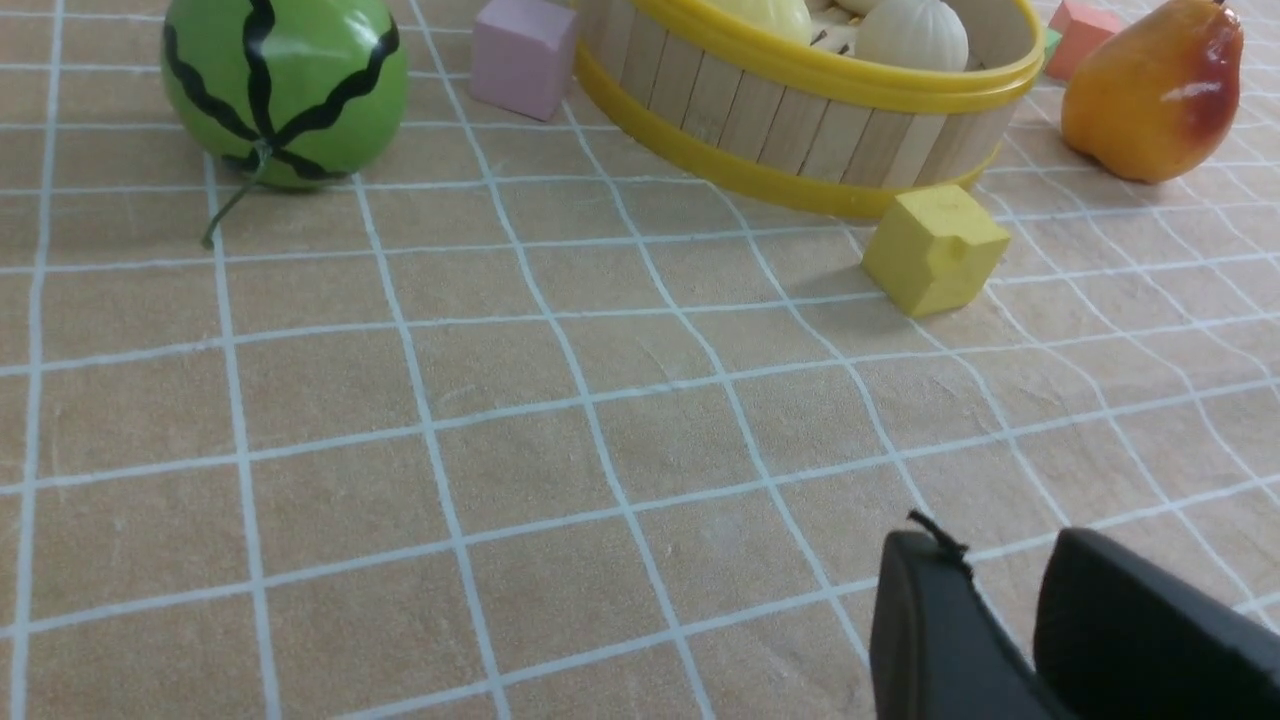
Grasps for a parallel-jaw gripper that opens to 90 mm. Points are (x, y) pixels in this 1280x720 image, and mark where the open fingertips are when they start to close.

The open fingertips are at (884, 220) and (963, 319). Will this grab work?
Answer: Yes

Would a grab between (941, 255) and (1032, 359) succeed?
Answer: No

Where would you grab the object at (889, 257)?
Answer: [[840, 245], [999, 277]]

